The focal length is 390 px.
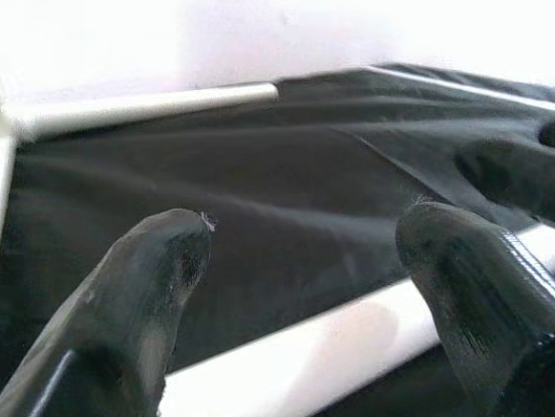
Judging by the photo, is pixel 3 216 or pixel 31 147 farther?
pixel 31 147

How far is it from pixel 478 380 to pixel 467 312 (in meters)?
0.01

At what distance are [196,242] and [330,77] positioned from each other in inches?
30.12

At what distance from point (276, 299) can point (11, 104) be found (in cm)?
53.5

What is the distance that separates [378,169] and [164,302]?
335mm

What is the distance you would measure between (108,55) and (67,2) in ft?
0.28

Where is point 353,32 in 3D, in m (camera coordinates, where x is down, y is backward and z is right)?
(-0.376, -0.834, 0.163)

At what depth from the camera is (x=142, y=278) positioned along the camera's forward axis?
0.07m

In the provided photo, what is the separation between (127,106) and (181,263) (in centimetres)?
52.2

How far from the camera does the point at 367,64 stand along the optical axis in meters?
0.88

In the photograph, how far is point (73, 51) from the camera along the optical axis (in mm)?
571

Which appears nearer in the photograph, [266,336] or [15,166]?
[266,336]

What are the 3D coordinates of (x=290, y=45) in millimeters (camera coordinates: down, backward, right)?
(-324, -776, 27)

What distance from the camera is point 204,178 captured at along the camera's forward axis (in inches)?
14.73

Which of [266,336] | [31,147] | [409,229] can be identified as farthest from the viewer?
[31,147]

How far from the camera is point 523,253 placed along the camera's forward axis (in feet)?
0.22

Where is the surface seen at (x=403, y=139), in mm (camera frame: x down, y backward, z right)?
(-78, -444, 143)

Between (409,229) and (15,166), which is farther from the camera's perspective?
(15,166)

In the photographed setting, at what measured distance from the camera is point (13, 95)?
0.55 m

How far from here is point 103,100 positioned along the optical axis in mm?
545

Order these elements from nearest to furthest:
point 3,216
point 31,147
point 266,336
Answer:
point 266,336 < point 3,216 < point 31,147

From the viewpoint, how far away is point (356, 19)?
0.83 meters

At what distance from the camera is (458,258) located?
7.3 centimetres
